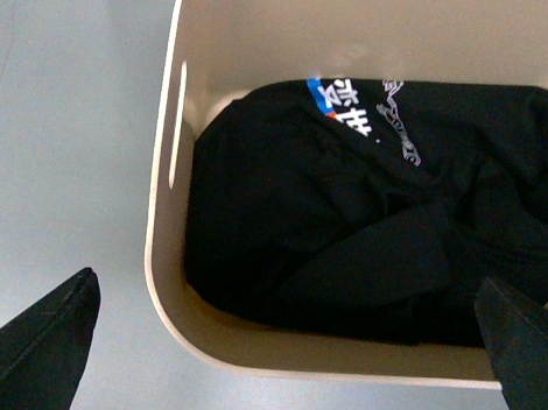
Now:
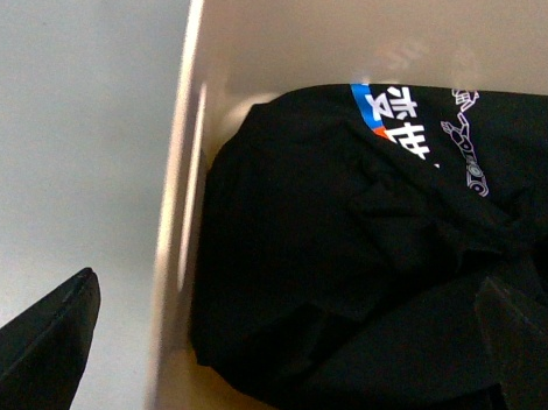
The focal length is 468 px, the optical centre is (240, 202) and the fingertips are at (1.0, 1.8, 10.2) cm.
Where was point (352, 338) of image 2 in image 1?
[306, 263]
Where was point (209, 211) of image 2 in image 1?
[196, 176]
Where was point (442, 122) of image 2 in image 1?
[377, 105]
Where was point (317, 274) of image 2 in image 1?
[280, 220]
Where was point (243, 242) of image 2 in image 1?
[222, 198]
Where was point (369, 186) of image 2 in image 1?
[321, 155]
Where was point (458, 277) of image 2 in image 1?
[387, 217]
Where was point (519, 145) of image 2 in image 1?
[437, 121]
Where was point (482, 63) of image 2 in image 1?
[405, 59]
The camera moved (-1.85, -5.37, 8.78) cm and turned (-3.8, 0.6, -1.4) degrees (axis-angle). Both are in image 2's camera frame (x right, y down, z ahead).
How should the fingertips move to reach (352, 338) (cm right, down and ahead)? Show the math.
Same point in image 1: (306, 263)
Lens distortion: small
With the camera's turn undone = (306, 263) rotated by (3.8, -0.6, 1.4) degrees = (299, 233)
Disparity in y = 233 - 338 = -105 px
Pixels from centre = 233 - 202 = 31 px
Depth = (focal length * move down - pixels from centre * move ahead) / disparity = (468 * (-5.37) - 31 * 8.78) / (-105) = (-2513.16 - 272.18) / (-105) = -2785.34 / (-105) = 26.5 cm
Right of the camera = (x - centre x) * depth / focal length = (352 - 240) * 26.5 / 468 = 6.3 cm
Down from the camera = (y - centre y) * depth / focal length = (338 - 202) * 26.5 / 468 = 7.7 cm
From the fingertips = (right, down, depth) - fingertips = (6.3, 7.7, 26.5) - (1.0, 1.8, 10.2) = (5.3, 5.9, 16.3) cm
Would the fingertips close on that exact spot? no
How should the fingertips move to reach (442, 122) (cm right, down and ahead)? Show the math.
Same point in image 1: (377, 105)
Lens distortion: small
With the camera's turn undone = (377, 105) rotated by (3.8, -0.6, 1.4) degrees = (377, 76)
Disparity in x = 377 - 442 = -65 px
Pixels from centre = 377 - 240 = 137 px
Depth = (focal length * move right - pixels from centre * move ahead) / disparity = (468 * (-1.85) - 137 * 8.78) / (-65) = (-865.8 - 1202.86) / (-65) = -2068.66 / (-65) = 31.8 cm
Right of the camera = (x - centre x) * depth / focal length = (442 - 240) * 31.8 / 468 = 13.7 cm
Down from the camera = (y - centre y) * depth / focal length = (122 - 202) * 31.8 / 468 = -5.4 cm
From the fingertips = (right, down, depth) - fingertips = (13.7, -5.4, 31.8) - (1.0, 1.8, 10.2) = (12.7, -7.2, 21.6) cm
Would the fingertips close on that exact spot? no
